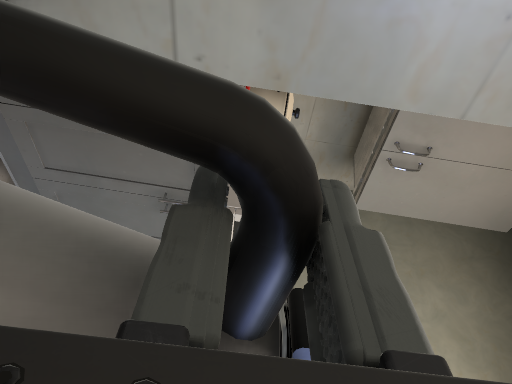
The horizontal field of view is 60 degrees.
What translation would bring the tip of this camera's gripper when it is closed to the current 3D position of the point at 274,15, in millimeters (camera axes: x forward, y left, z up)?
(242, -12, 163)

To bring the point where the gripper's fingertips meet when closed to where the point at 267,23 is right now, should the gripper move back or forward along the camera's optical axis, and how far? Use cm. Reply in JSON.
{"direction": "forward", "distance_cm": 24.9}

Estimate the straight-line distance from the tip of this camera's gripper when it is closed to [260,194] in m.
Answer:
0.04

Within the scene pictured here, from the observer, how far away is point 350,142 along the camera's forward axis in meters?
2.19

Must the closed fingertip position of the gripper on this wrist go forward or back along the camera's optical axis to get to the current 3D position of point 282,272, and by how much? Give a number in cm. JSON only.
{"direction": "back", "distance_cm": 2.7}

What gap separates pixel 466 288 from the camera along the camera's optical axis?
215.7 cm

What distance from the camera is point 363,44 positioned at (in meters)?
0.41

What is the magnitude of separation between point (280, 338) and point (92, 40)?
0.10m

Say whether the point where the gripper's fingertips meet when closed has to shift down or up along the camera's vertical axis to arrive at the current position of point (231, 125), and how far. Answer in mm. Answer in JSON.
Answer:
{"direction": "up", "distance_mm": 21}

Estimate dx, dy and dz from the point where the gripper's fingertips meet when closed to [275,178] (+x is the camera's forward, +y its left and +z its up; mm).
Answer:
(-41, -1, 9)

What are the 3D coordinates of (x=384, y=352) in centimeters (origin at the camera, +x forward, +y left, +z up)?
(8.2, -2.4, -3.0)

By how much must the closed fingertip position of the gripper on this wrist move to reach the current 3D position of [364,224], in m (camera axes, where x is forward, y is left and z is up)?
(2.182, -0.567, -0.166)

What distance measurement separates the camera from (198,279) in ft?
0.31

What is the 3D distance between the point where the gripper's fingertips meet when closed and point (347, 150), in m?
2.14

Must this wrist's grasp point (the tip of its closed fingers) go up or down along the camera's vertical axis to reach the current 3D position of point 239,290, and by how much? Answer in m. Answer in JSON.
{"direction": "down", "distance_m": 0.024}

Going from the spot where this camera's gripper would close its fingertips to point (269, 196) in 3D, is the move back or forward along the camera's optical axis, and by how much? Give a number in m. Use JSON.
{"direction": "back", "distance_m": 0.039}

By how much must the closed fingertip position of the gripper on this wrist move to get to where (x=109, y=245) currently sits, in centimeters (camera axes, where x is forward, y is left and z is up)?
(-0.4, 5.4, -1.3)

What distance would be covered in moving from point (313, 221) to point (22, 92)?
0.08 meters

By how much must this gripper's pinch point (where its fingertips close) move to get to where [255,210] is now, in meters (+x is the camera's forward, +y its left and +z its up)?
(-0.034, 0.004, 0.000)

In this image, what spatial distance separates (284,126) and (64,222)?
0.09 m
